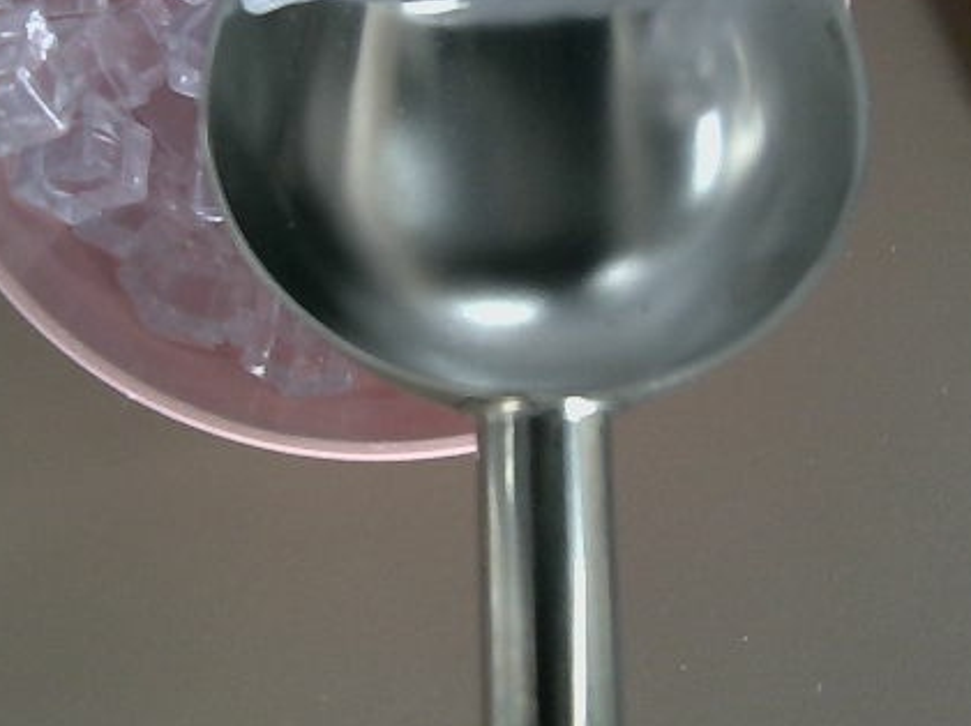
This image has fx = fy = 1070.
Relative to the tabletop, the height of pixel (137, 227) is 2 inches.
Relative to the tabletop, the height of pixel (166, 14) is 2 inches.
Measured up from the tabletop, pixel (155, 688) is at 0 inches.
